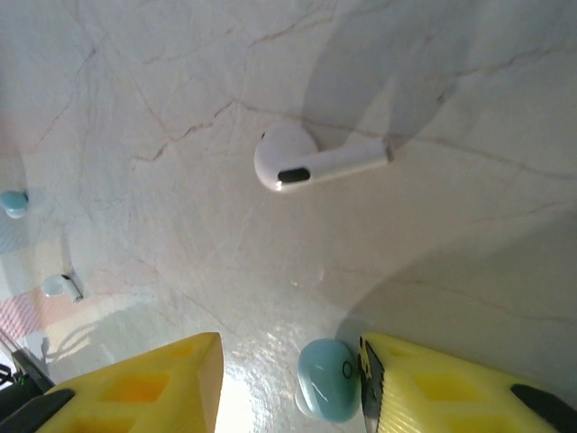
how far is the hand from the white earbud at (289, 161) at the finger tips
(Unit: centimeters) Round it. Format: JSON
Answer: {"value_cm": 5}
